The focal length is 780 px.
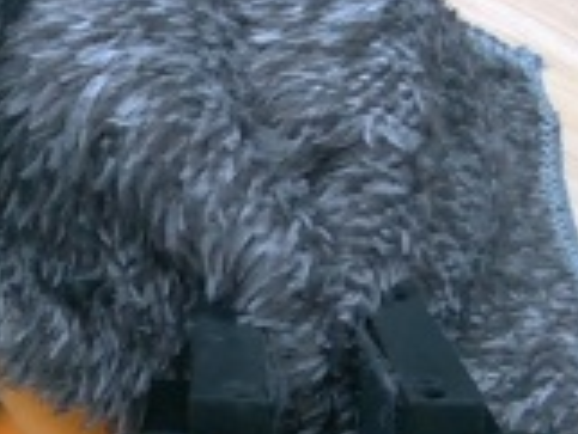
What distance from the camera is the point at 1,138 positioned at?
9.6 cm

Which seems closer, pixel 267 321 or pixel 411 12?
pixel 267 321

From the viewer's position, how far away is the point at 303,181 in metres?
0.107

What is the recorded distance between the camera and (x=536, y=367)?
0.412ft

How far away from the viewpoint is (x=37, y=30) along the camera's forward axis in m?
0.102

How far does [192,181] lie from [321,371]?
0.028 m

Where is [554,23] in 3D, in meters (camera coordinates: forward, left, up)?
(0.383, -0.123, 0.090)

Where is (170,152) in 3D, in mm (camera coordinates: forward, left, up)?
(95, 14, 8)

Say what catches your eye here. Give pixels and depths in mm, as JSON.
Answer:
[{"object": "grey fuzzy fabric", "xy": [231, 141], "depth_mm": 99}]

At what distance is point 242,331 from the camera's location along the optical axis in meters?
0.091

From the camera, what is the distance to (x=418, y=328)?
93mm

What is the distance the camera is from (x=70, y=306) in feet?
0.315

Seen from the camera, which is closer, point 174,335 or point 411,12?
point 174,335

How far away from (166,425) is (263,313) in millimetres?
19

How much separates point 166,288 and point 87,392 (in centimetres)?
1.6

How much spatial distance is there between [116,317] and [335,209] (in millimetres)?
32

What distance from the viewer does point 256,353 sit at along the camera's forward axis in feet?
0.280
